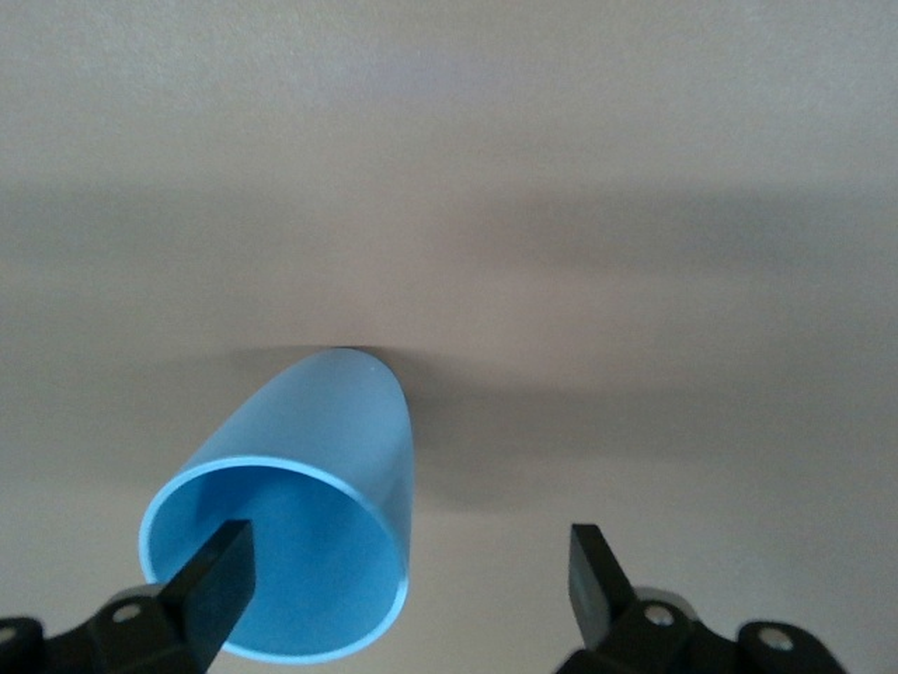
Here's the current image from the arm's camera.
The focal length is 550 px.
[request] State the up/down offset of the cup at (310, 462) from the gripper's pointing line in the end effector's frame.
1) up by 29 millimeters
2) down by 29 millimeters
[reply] 1)
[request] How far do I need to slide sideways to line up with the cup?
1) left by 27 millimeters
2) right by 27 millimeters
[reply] 1)
